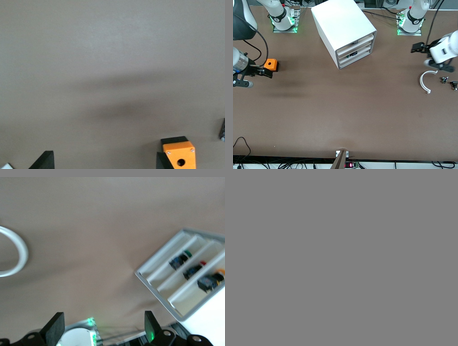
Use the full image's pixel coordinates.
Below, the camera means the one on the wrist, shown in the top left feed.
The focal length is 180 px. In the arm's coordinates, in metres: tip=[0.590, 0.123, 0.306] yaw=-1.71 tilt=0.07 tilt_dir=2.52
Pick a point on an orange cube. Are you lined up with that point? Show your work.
Orange cube: at (179, 156)
Going straight down, the gripper lands at: (117, 94)
Offset right in the image ≈ 0.157 m
Offset up in the image ≈ -0.151 m
Image right, in the arm's axes = (cos(yaw), sin(yaw)) = (cos(-1.71), sin(-1.71)) = (-0.139, -0.990)
Image up, in the arm's axes = (-sin(yaw), cos(yaw)) = (0.990, -0.139)
Move = offset right × image right + offset up × image up = 0.157 × (-0.139, -0.990) + (-0.151) × (0.990, -0.139) = (-0.171, -0.134) m
Target = tip + move = (0.590, 0.123) + (-0.171, -0.134) = (0.419, -0.011) m
Distance to move = √((-0.171)² + (-0.134)²) = 0.217 m
Lined up (within 0.02 m)? 0.217 ≥ 0.02, so no
